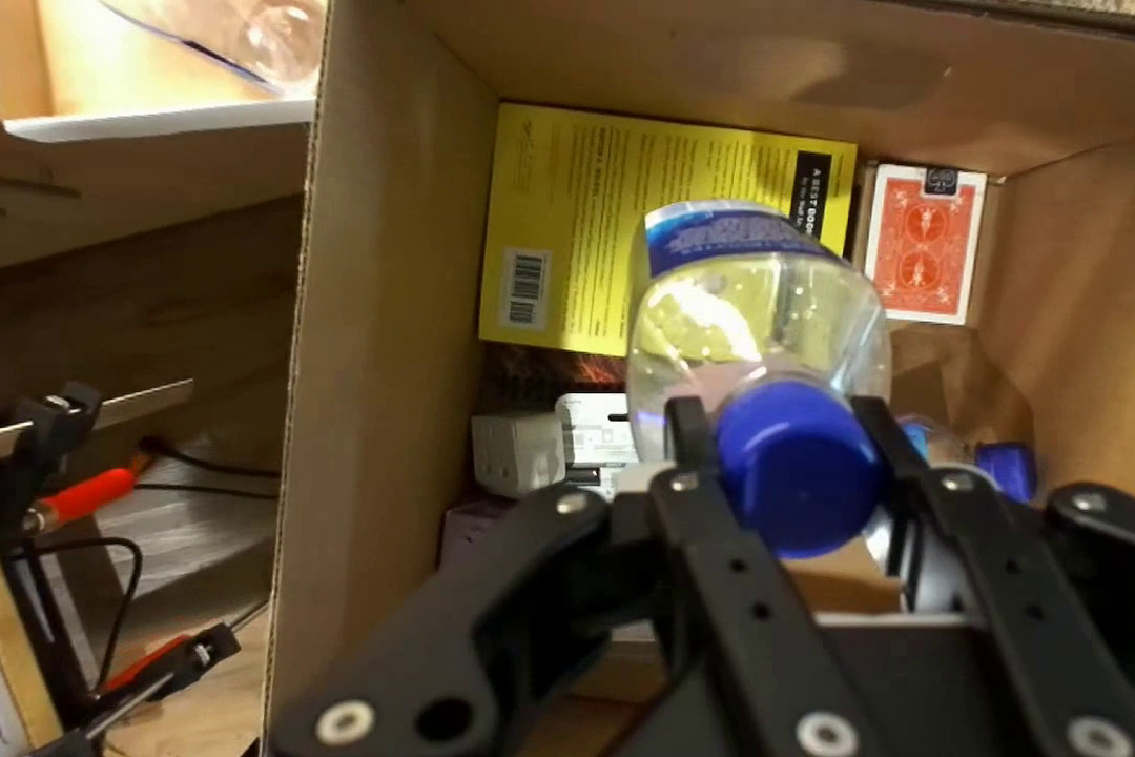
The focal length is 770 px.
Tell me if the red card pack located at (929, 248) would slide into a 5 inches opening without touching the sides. Yes
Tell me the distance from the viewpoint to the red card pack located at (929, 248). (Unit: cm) 47.2
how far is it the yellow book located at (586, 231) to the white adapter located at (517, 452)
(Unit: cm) 13.6
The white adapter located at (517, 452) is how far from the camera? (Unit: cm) 45.3
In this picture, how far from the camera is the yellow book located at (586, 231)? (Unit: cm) 45.3
